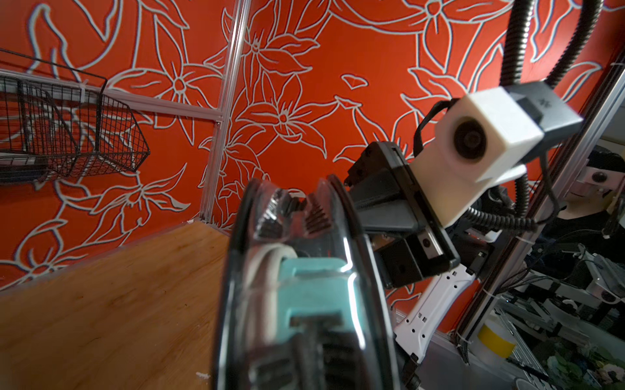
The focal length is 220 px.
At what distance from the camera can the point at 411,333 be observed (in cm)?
44.2

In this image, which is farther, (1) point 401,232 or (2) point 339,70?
(2) point 339,70

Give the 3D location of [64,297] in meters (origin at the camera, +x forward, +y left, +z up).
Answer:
(0.462, 0.531, -0.216)

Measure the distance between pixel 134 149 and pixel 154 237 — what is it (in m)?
0.273

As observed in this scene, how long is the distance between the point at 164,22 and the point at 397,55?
62.6 cm

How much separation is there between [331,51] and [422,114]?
33.4cm

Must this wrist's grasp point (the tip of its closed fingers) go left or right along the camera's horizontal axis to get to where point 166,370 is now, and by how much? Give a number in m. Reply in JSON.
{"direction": "left", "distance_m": 0.277}

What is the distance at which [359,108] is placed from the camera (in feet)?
2.262

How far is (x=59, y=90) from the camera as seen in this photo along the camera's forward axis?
411 mm

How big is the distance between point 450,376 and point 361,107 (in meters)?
0.747

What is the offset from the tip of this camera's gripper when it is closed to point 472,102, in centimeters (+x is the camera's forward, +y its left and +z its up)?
(0.1, -6.8, 8.6)

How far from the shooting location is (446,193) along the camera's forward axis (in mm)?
140

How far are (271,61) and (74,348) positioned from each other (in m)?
0.819

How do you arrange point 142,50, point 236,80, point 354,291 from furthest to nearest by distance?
point 236,80, point 142,50, point 354,291

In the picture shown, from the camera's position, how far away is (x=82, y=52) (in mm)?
438

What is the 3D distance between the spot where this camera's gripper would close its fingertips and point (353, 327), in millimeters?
31

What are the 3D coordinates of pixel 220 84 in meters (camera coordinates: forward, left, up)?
(0.790, 0.344, 0.351)

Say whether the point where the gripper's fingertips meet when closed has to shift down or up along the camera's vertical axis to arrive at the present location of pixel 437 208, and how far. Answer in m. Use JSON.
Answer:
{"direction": "up", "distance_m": 0.038}

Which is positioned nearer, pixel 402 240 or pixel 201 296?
pixel 402 240

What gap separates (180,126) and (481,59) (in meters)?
0.886

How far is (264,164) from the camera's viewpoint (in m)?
0.831

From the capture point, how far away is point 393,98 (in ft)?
2.150

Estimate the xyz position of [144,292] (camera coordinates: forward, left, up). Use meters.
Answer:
(0.526, 0.413, -0.233)

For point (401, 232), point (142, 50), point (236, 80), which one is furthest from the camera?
point (236, 80)

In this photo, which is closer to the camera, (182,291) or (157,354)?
(157,354)

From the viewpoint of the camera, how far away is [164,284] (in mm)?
561

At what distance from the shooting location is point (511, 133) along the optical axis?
9.0 centimetres
